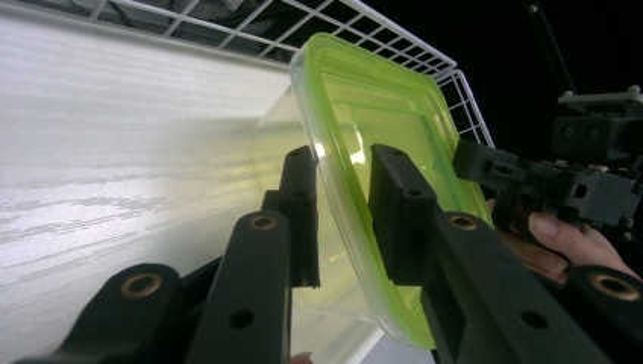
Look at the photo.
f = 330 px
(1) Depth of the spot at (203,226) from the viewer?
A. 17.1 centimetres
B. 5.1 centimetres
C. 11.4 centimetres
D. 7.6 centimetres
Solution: C
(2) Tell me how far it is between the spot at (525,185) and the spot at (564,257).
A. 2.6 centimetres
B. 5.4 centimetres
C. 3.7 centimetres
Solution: B
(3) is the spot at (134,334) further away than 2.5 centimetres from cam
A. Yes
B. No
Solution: A
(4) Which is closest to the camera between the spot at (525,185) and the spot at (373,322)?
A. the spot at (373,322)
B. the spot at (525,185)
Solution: A
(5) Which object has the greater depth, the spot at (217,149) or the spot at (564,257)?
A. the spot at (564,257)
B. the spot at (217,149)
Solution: A
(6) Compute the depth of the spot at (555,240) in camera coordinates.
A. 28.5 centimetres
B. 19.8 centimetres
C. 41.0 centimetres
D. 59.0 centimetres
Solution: B
